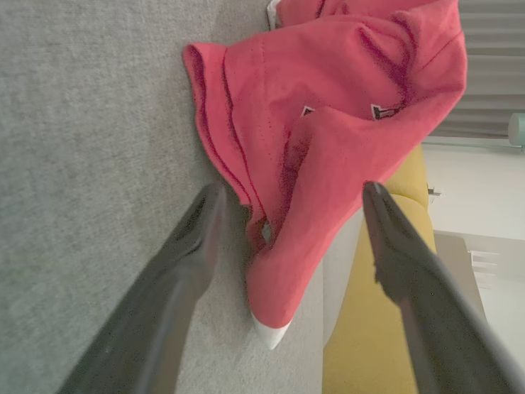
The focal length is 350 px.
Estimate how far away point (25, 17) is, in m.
0.085
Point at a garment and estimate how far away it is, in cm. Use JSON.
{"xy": [335, 89], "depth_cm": 15.5}
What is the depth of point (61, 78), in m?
0.095
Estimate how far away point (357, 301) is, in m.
1.061
